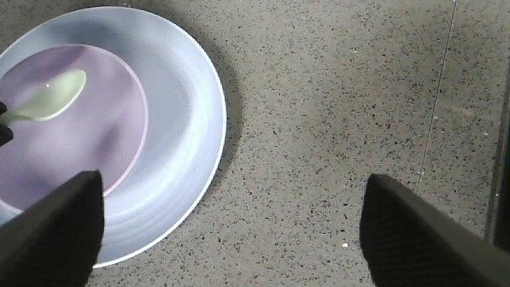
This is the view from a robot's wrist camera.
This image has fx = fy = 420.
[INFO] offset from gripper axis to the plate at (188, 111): 4.1 centimeters to the left and 7.5 centimeters down
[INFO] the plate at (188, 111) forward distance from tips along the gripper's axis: 24.3 centimeters
